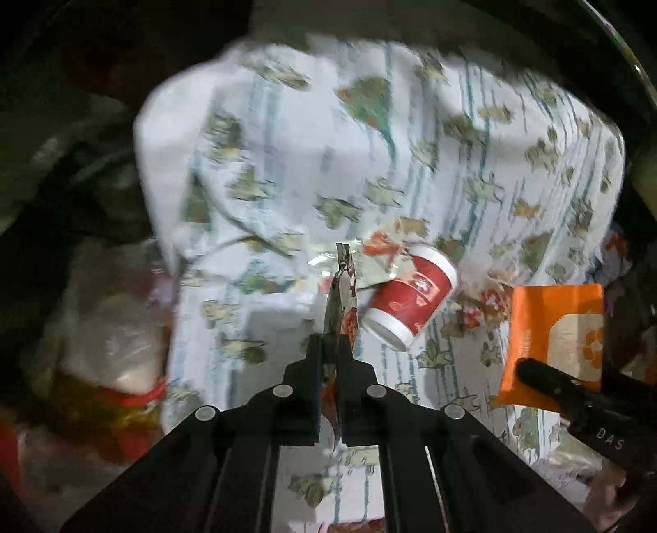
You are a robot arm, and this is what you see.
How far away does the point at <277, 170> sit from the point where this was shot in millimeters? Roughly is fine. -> The point at <277, 170> sits about 238mm away.
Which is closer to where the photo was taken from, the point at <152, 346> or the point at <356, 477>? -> The point at <356, 477> is nearer the lens.
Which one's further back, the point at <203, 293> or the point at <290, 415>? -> The point at <203, 293> is deeper.
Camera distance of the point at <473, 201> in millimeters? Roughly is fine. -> I'd estimate 256mm.
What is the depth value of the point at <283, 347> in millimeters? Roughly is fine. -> 267mm.
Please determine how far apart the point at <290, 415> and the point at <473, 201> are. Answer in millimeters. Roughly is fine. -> They're about 294mm apart.
